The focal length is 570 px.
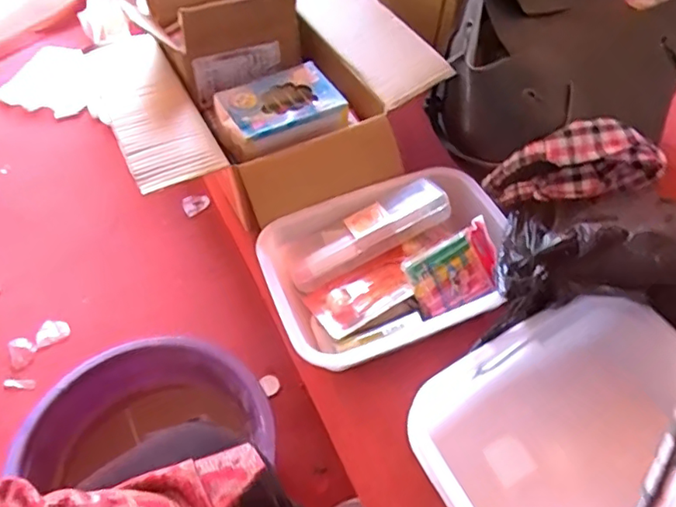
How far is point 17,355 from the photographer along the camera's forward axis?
2.860 feet

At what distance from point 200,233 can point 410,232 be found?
19.01 inches

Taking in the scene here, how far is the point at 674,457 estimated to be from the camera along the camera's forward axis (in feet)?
0.925

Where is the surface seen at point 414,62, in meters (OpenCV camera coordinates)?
(0.106, -0.263, 0.774)

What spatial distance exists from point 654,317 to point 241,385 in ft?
1.584

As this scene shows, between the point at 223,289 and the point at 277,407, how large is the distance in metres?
0.250

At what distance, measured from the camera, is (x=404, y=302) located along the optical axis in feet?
2.187

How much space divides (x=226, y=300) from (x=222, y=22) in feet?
1.439

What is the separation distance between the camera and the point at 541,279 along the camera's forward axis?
563 mm

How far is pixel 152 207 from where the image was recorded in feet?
3.625

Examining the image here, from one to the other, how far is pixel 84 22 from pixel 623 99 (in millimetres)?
1485

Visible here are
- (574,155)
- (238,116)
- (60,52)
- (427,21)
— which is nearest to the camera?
(574,155)

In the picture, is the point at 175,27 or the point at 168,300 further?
the point at 168,300

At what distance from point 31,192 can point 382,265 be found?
2.636ft

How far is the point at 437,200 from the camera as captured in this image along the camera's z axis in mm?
706

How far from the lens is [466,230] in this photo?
667mm

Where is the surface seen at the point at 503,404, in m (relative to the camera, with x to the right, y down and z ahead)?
(0.173, 0.157, 0.606)

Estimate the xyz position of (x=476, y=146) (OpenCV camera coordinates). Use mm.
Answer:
(180, -139, 735)

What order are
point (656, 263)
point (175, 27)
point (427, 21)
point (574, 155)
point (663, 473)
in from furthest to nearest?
point (427, 21)
point (175, 27)
point (574, 155)
point (656, 263)
point (663, 473)

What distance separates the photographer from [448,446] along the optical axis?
572 mm

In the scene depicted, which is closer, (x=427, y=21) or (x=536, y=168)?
(x=536, y=168)

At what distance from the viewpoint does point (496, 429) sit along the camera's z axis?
23.33 inches

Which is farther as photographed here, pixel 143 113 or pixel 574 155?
pixel 143 113
